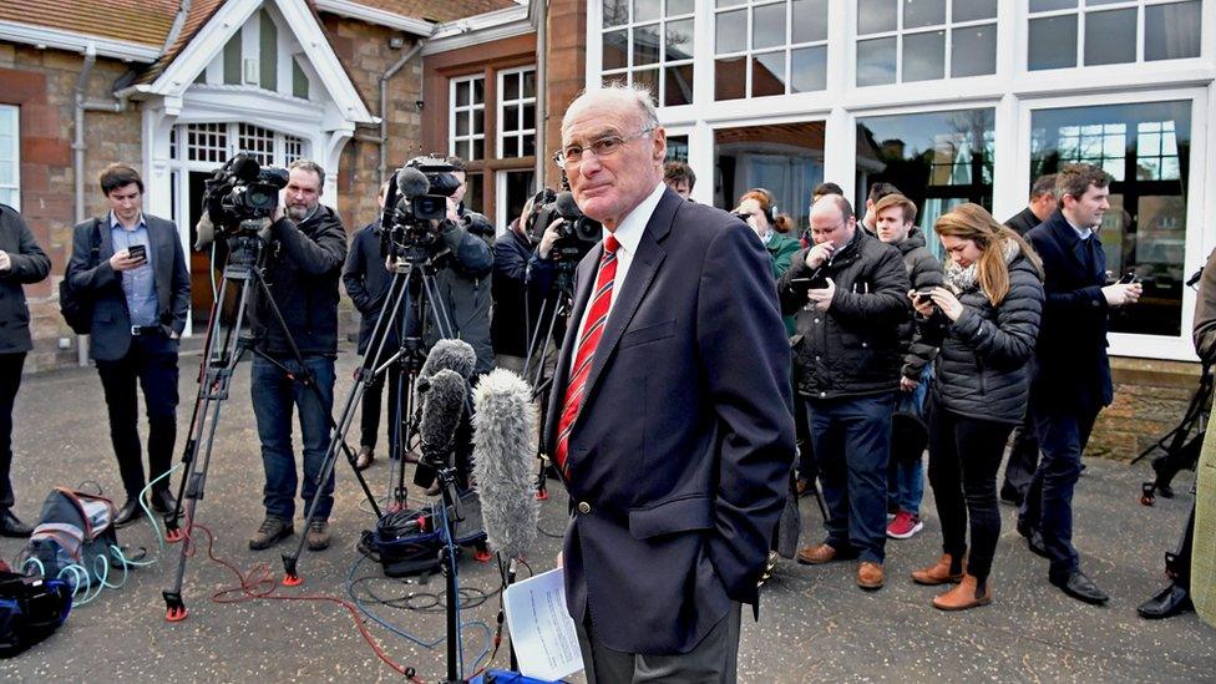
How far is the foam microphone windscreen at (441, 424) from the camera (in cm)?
235.9
